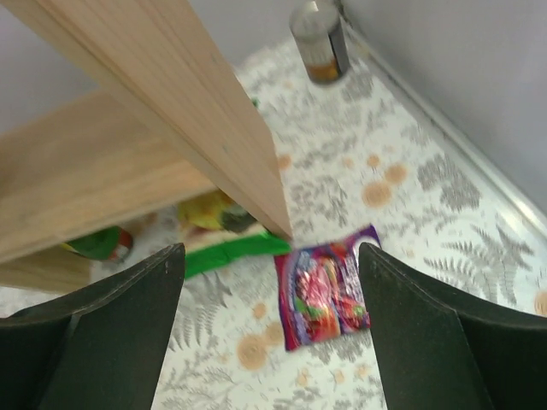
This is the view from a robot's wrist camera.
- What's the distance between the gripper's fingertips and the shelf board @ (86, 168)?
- My estimate: 12.7 in.
